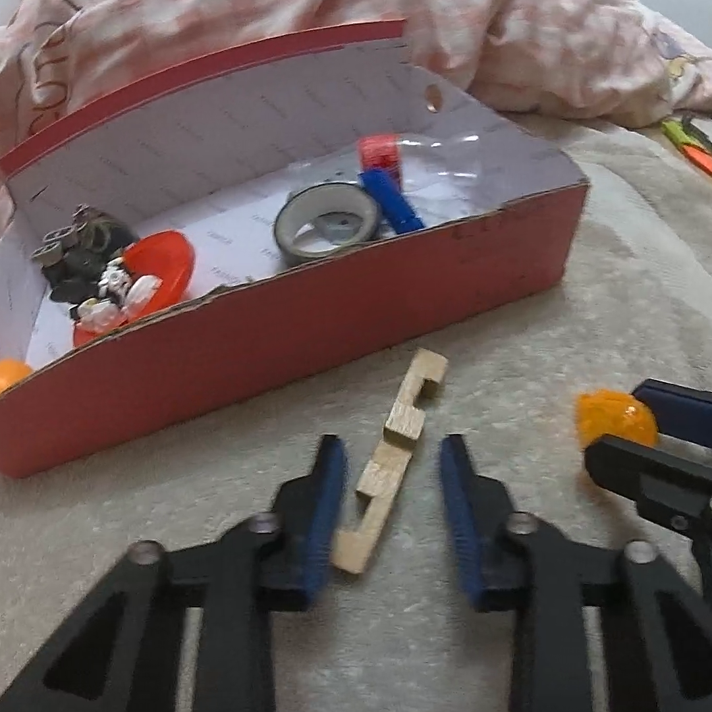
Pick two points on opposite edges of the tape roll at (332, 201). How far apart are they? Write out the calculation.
Physical span ~ 4.7 cm
Edge pixels: (274, 239), (373, 200)
Apparent span = sqrt((373 - 274)**2 + (239 - 200)**2) = 106 px
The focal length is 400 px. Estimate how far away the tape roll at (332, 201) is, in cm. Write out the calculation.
Distance = focal length * physical span / apparent span = 400 * 4.7 / 106 = 17.7 cm
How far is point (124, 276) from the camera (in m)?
0.145
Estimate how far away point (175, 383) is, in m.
0.119
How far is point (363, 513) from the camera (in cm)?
11.5
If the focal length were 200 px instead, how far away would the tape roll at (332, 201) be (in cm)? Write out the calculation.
Distance = focal length * physical span / apparent span = 200 * 4.7 / 106 = 8.9 cm
